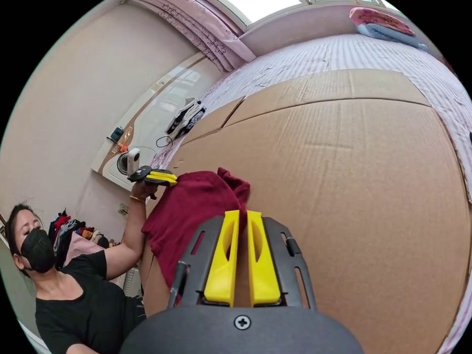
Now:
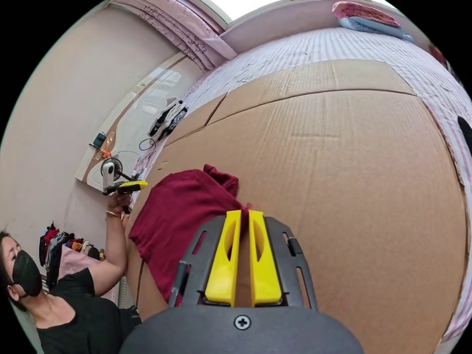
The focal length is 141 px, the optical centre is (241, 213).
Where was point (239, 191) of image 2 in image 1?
[250, 197]
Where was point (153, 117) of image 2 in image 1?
[171, 115]
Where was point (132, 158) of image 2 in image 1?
[149, 154]
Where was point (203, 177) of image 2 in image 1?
[216, 180]
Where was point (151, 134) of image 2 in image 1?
[168, 132]
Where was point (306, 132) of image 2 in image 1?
[319, 141]
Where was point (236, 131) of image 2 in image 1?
[251, 135]
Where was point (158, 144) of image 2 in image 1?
[174, 143]
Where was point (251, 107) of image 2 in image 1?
[267, 112]
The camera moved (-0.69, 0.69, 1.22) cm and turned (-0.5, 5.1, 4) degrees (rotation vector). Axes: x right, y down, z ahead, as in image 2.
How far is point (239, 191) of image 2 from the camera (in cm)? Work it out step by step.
Same point in image 1: (250, 197)
Lens distortion: small
Corrected for the turn = (250, 197) rotated by (0.5, -5.1, -4) degrees = (236, 196)
Parallax in y = 196 − 191 = 5 px, too small to triangulate
Estimated depth ≈ 35.3 cm
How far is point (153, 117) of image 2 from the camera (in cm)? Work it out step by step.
Same point in image 1: (171, 115)
Lens distortion: too large to triangulate
Estimated depth ≈ 161.0 cm
